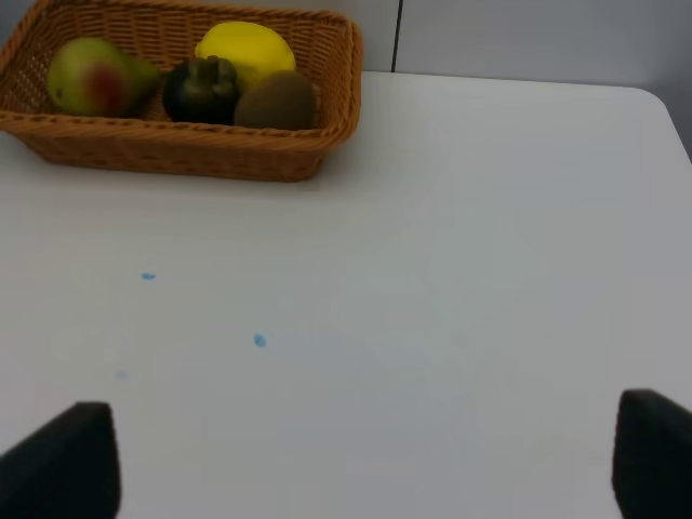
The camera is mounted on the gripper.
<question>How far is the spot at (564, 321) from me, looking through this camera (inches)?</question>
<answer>roughly 19.6 inches</answer>
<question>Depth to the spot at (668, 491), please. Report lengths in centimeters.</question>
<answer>roughly 10.1 centimeters</answer>
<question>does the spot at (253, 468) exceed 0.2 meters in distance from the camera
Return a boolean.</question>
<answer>true</answer>
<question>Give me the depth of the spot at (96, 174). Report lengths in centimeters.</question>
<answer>roughly 58.8 centimeters</answer>
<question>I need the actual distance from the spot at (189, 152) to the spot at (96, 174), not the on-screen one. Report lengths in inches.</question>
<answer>roughly 4.0 inches</answer>
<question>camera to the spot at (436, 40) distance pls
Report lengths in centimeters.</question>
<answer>roughly 68.6 centimeters</answer>
